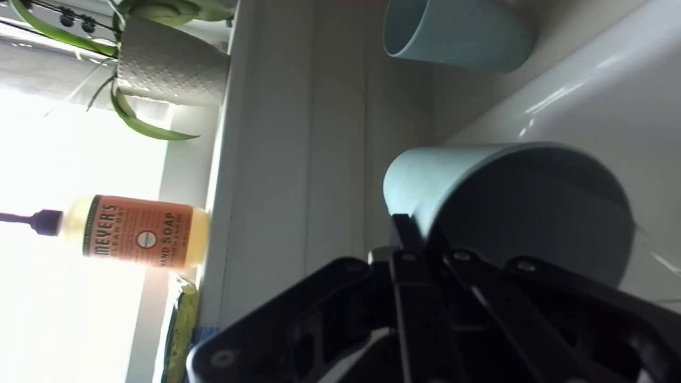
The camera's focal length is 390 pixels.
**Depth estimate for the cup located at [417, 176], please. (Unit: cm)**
Maybe 18.1 centimetres.

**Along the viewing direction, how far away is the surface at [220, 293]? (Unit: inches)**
Approximately 14.7 inches.

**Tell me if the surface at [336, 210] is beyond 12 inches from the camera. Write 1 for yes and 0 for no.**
1

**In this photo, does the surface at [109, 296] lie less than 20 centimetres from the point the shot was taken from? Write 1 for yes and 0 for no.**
0

